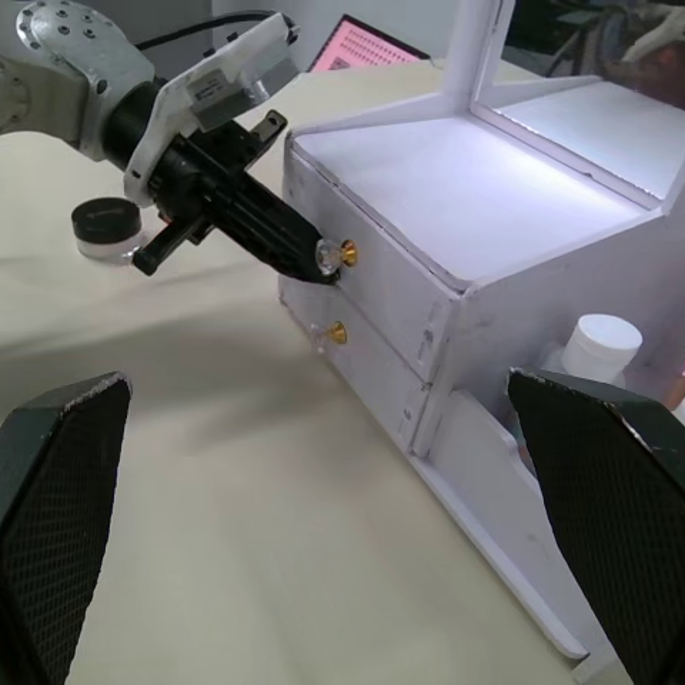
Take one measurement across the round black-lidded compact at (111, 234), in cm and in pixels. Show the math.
True size ≈ 5.3 cm
Endpoints: (108, 263), (115, 198)
Size in the image = √((115 − 108)² + (263 − 198)²) = 65 px
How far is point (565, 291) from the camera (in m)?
0.244
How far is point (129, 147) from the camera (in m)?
0.274
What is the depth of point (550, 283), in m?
0.235
